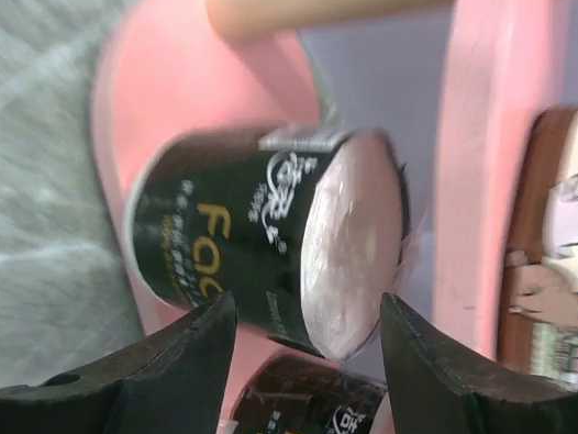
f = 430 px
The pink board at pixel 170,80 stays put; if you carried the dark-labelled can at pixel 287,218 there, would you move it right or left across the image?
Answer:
left
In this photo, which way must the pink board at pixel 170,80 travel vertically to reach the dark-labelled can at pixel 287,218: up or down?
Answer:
down
